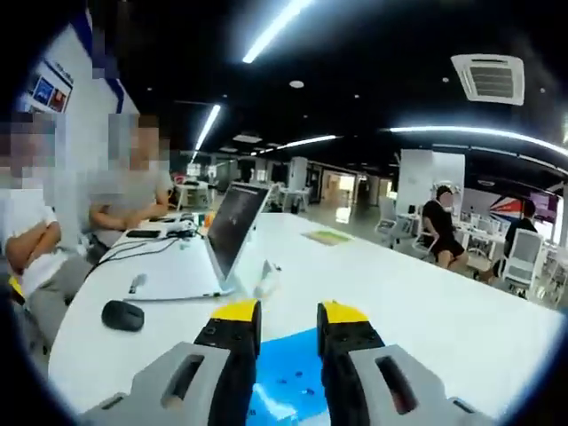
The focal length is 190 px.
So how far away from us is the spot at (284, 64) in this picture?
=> 194.7 cm
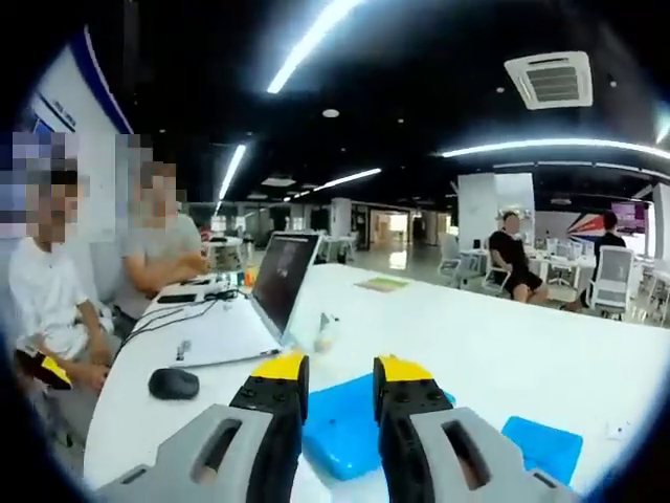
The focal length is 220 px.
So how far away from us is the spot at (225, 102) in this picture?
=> 205.6 cm
